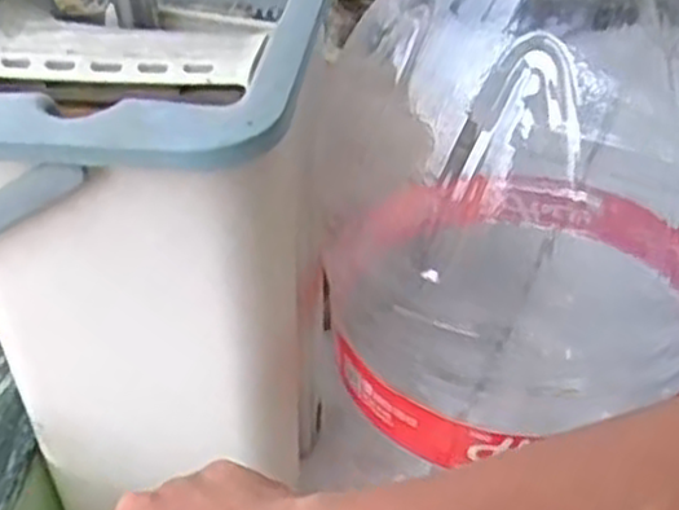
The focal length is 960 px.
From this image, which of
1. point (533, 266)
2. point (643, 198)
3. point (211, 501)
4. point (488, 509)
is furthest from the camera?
point (533, 266)

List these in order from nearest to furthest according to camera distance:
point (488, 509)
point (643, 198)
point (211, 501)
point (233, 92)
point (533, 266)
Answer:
point (488, 509) < point (211, 501) < point (233, 92) < point (643, 198) < point (533, 266)

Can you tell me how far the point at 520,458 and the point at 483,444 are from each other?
18.6cm

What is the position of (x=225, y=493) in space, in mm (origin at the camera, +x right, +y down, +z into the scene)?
(-42, 88, 353)

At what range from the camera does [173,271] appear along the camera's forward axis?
438 mm

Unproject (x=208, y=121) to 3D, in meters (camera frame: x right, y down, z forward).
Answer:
(-0.052, -0.053, 0.377)

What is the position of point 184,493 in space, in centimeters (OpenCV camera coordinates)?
(-5.8, 8.9, 35.6)

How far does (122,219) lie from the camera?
0.42 m

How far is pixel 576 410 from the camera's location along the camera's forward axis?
715mm

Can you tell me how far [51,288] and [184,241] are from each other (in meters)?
0.08

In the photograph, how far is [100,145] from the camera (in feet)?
1.20

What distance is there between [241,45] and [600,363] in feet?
1.30

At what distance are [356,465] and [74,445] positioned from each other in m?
0.23

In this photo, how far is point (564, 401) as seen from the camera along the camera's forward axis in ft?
2.35

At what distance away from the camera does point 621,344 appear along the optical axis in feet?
2.25

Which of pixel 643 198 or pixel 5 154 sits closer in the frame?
pixel 5 154

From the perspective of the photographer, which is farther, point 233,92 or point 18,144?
point 233,92

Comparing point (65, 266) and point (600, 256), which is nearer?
point (65, 266)

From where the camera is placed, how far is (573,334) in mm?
692

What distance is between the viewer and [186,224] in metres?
0.42

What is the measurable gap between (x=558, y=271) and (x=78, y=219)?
36.2cm

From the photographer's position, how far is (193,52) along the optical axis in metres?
0.42

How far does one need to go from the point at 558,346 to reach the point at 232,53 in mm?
379
